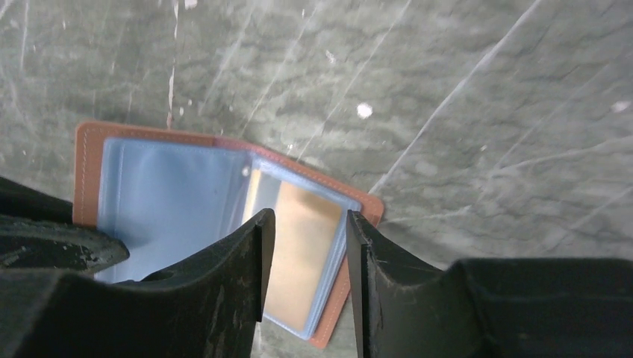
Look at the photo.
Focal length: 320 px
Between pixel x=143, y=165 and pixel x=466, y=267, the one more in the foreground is pixel x=466, y=267.
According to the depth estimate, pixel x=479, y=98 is 13.6 centimetres from the camera.
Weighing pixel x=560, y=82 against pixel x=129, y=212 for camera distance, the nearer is pixel x=560, y=82.
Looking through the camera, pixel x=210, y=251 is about 9.7 centimetres away.
